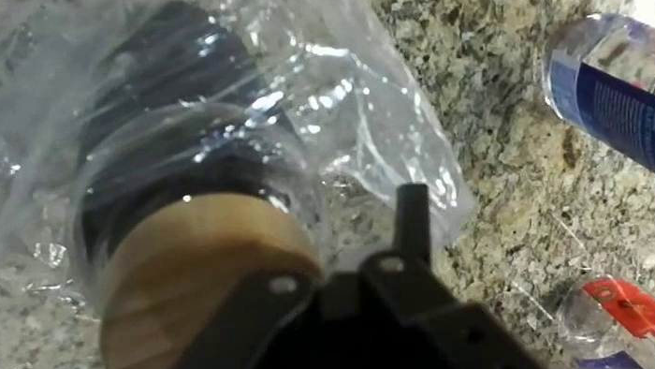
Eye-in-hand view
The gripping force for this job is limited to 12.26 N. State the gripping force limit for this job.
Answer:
12.26 N
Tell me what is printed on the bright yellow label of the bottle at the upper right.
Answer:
The label on that bottle is blue, not yellow, and its small print is too blurry to read.
Give me the range from the camera to the spot at (465,329). Give it in cm.
Answer:
9.6 cm
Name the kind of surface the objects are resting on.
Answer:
A speckled, granite-like countertop
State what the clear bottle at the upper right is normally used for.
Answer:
Holding liquid
